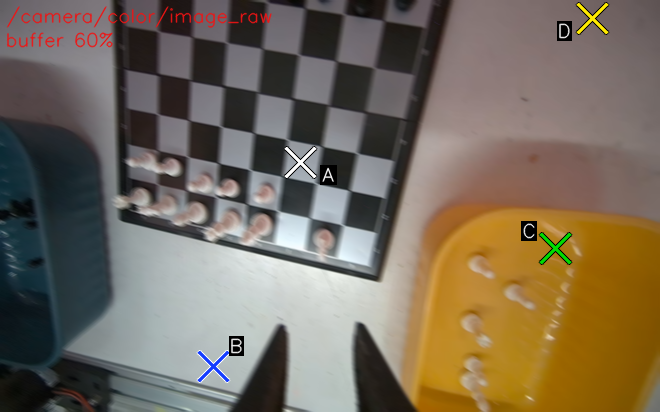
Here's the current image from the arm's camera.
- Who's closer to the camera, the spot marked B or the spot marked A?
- The spot marked A.
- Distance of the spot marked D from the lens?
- 177 mm.
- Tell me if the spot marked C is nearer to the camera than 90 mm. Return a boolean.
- False
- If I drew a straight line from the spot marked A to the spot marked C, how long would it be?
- 246 mm.
